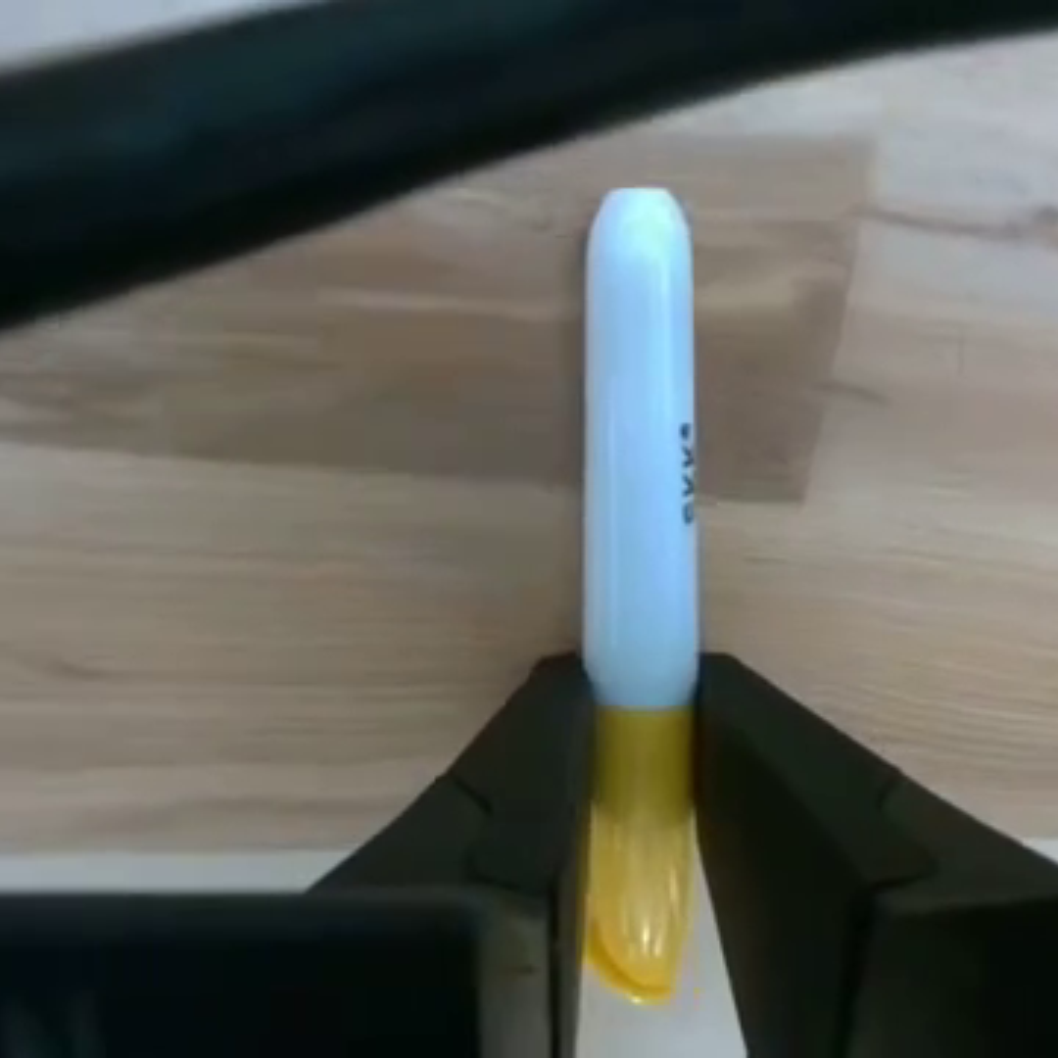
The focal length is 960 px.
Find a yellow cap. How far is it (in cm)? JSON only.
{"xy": [642, 789], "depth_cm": 10.1}
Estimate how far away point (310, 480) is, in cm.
9.6
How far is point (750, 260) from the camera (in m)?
0.100
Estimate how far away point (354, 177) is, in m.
0.090
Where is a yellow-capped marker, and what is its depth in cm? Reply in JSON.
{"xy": [642, 327], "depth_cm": 9.5}
